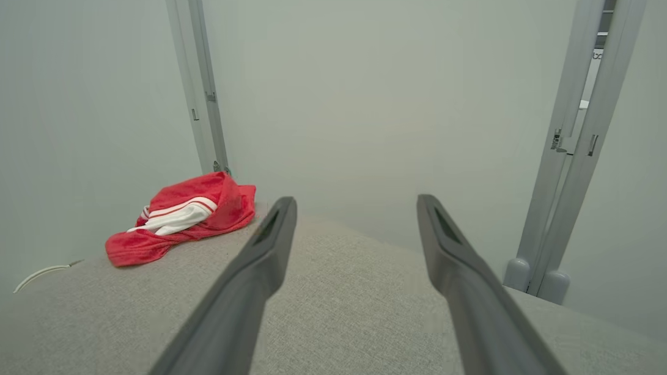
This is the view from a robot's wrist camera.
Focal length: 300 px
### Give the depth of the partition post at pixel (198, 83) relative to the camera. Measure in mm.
Around 958 millimetres

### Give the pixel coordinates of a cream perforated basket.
Not in frame

